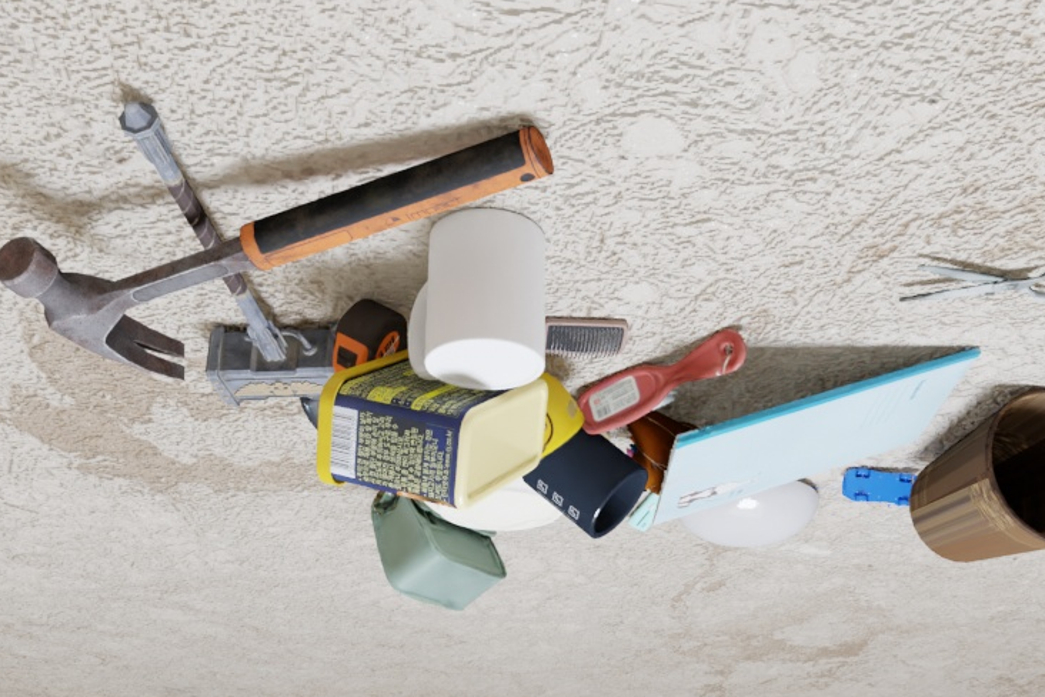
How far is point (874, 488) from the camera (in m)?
1.256
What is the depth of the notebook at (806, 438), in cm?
106.1
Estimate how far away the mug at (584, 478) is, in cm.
109.0
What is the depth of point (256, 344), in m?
0.812
